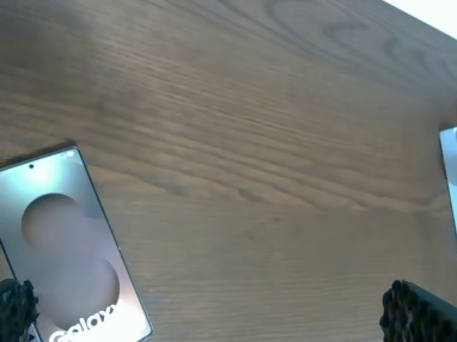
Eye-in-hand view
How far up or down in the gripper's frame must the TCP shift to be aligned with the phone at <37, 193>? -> down 72 mm
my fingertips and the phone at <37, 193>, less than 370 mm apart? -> yes
